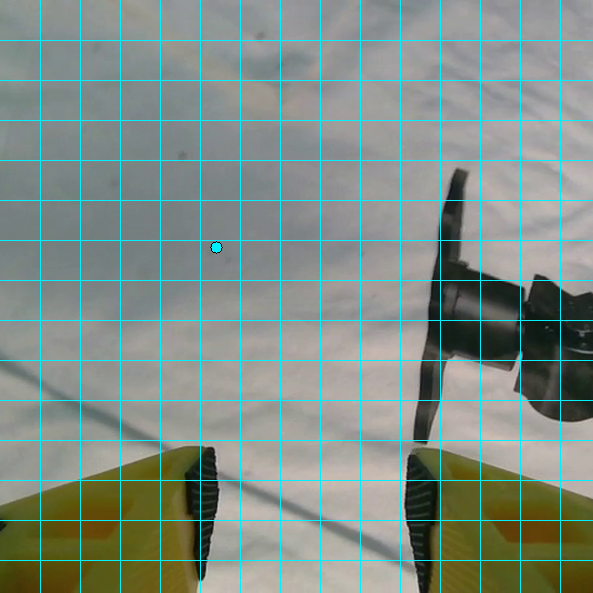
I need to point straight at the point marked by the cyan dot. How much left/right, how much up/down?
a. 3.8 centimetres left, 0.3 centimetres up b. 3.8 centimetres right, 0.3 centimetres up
a.
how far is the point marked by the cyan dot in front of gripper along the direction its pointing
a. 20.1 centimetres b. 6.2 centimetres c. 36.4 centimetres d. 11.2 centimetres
d.
